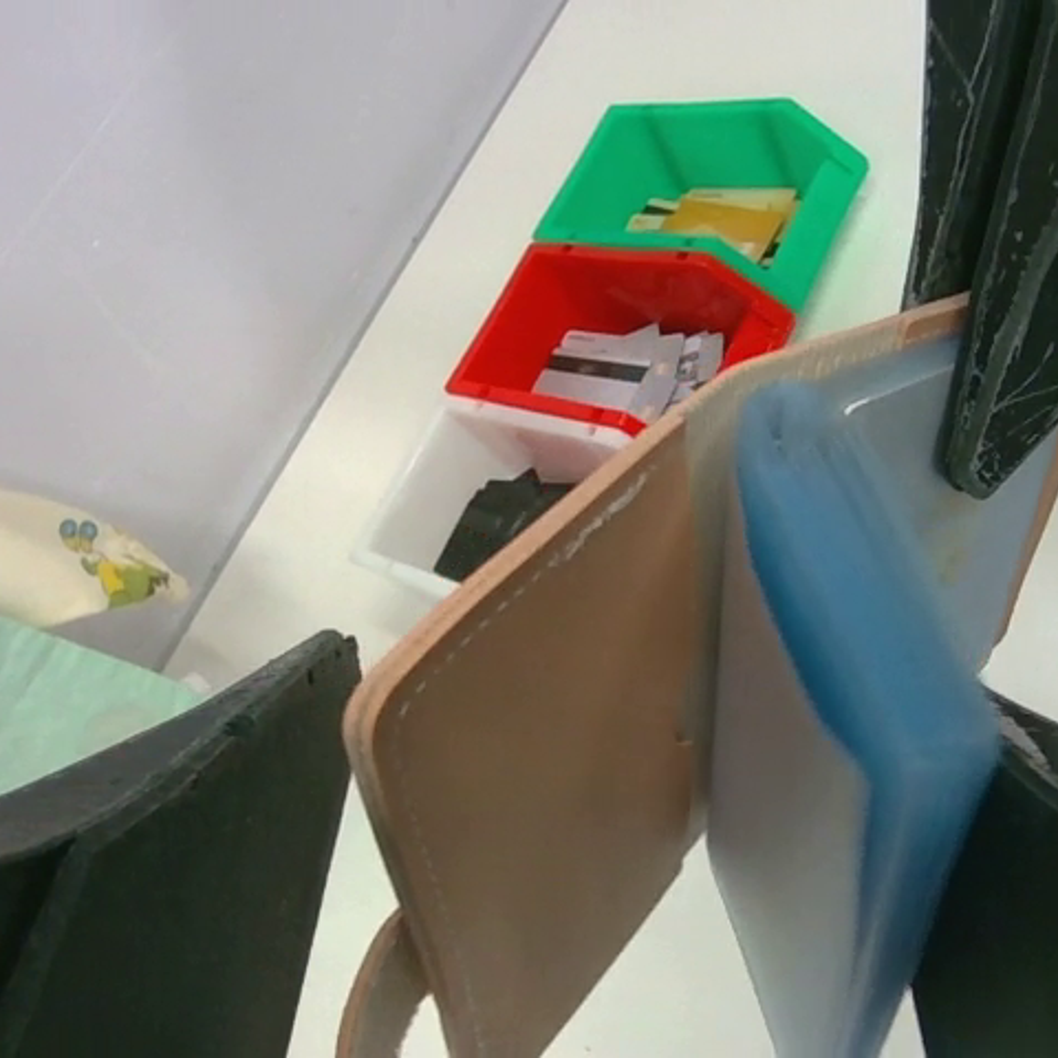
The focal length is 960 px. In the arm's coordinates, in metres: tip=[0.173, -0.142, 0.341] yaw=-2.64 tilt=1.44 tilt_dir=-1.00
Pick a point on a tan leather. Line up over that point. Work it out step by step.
Tan leather: at (534, 706)
Where the gripper would land: (961, 932)
Error right in the picture ≈ 0.008 m, after correcting for the viewing angle (in raw pixels, the point is left of the landing spot)
Error up in the picture ≈ -0.020 m, after correcting for the viewing angle (in raw pixels, the point is above the landing spot)
Picture right, in the arm's axes = (cos(yaw), sin(yaw)) = (cos(-2.64), sin(-2.64)) = (-0.877, -0.481)
Picture up, in the arm's axes = (-sin(yaw), cos(yaw)) = (0.481, -0.877)
Move = error right × picture right + error up × picture up = 0.008 × (-0.877, -0.481) + (-0.020) × (0.481, -0.877) = (-0.017, 0.014) m
Goal = tip + move = (0.173, -0.142) + (-0.017, 0.014) = (0.156, -0.128) m
Distance to move = √((-0.017)² + 0.014²) = 0.022 m
Lined up already (within 0.02 m)? 0.022 ≥ 0.02, so no
